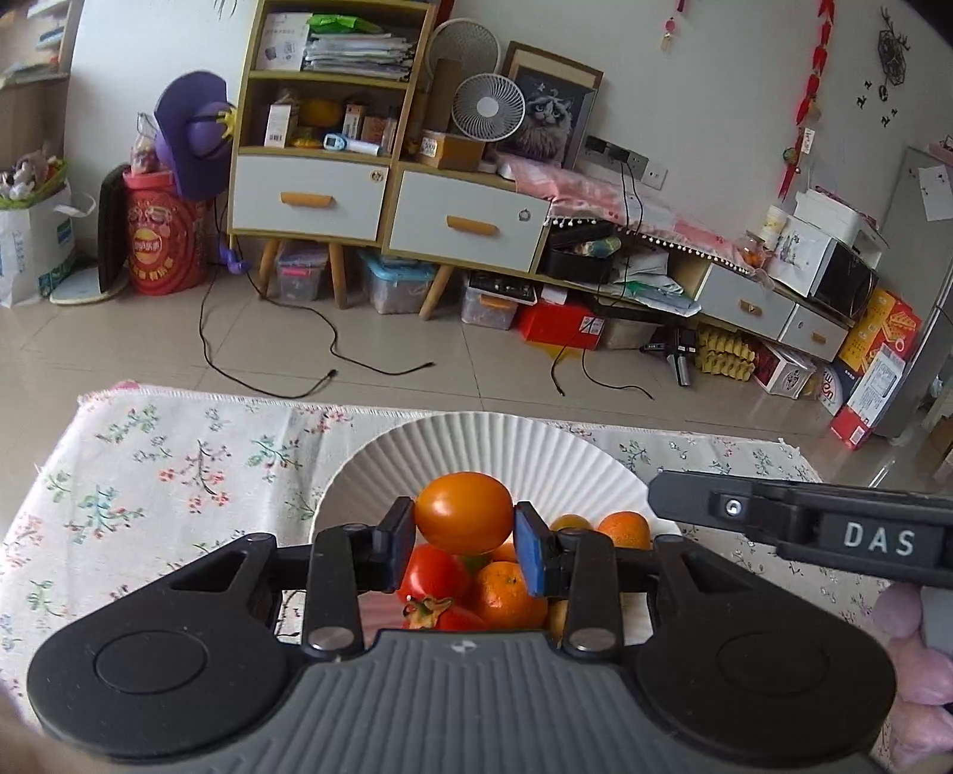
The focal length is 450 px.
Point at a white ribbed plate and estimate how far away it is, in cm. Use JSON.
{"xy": [547, 466], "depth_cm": 27.9}
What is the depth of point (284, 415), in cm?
29.6
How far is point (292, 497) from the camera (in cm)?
24.6
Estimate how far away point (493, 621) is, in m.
0.18
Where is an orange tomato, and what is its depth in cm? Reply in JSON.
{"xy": [461, 511], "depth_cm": 14.2}
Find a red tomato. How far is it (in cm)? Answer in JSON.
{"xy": [432, 614], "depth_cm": 15.4}
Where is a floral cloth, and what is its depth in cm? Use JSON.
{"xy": [153, 477], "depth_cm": 22.9}
